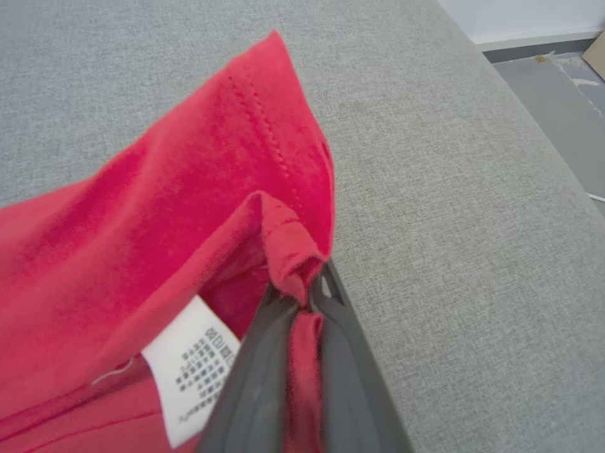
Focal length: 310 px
1. Find out if the surface at (436, 326) is farther than 0.07 m from the camera
Yes or no?
yes
2. Roughly how much farther back than the surface at (593, 353) is the surface at (46, 58)? A rough figure will do.
roughly 0.05 m
3. depth of the surface at (79, 355)
A rough figure will do.
roughly 0.11 m
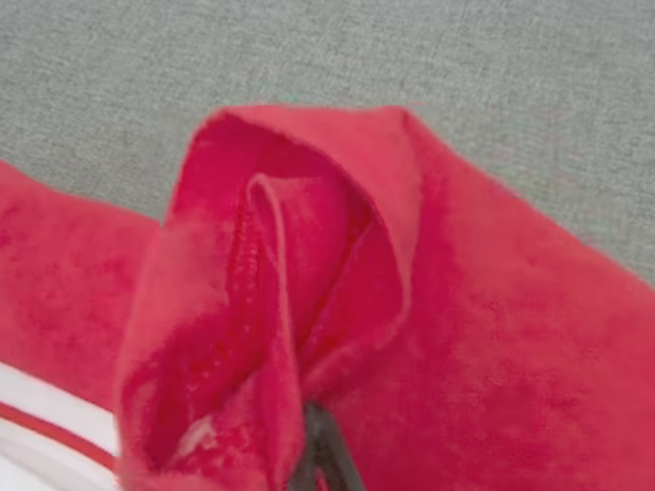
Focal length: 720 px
4. Find out if the surface at (367, 28) is farther than 0.1 m from the camera
Yes or no?
yes
5. depth of the surface at (563, 192)
A rough figure will do.
roughly 0.21 m
